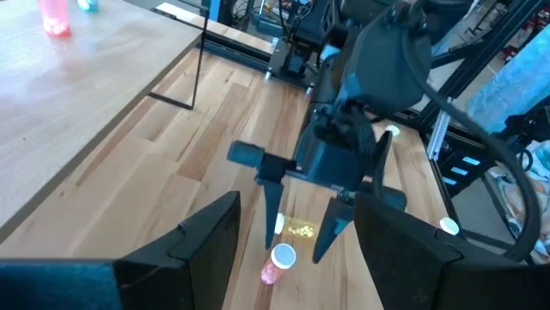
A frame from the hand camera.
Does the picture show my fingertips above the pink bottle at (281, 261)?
yes
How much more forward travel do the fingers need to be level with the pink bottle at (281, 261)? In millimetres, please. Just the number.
144
